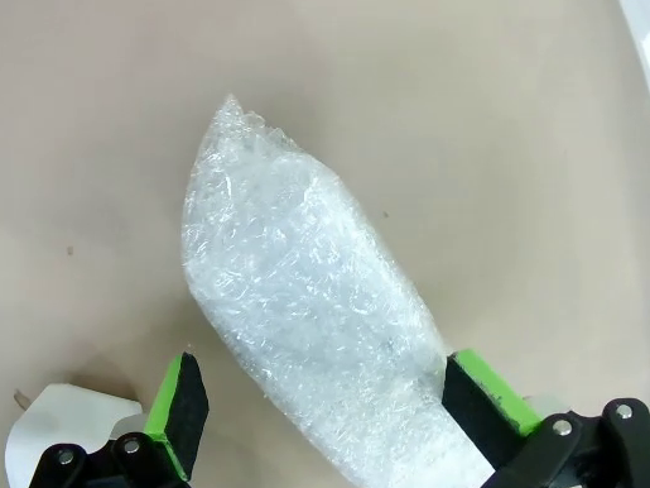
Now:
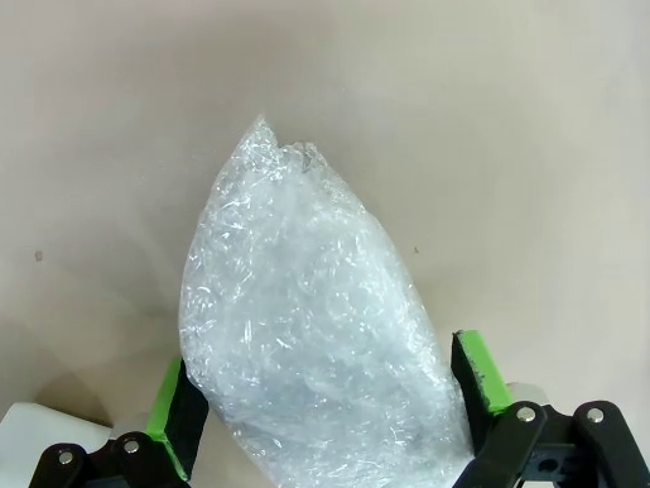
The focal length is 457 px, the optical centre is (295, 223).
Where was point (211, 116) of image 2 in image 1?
[206, 122]
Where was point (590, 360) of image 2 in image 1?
[582, 318]
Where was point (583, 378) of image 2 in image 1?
[579, 336]
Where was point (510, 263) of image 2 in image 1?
[481, 225]
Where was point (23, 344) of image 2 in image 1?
[59, 332]
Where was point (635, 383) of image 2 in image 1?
[638, 341]
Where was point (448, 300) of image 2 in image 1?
[428, 263]
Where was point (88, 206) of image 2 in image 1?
[112, 204]
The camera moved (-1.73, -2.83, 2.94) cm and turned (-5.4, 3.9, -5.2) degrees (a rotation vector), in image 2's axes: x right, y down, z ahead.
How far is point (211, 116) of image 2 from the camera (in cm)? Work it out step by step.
Same point in image 1: (206, 122)
Lens distortion: small
Corrected for the turn = (206, 122) rotated by (5.4, -3.9, 5.2) degrees = (182, 64)
Disparity in y = 64 - 116 = -52 px
Pixels from centre = 64 - 223 = -159 px
Depth = (focal length · move down - pixels from centre · move ahead) / disparity = (457 · (-2.83) - (-159) · 2.94) / (-52) = (-1293.31 - (-467.46)) / (-52) = -825.85 / (-52) = 15.9 cm
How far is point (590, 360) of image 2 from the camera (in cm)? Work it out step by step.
Same point in image 1: (582, 318)
Lens distortion: too large to triangulate
Estimated depth ≈ 20.1 cm
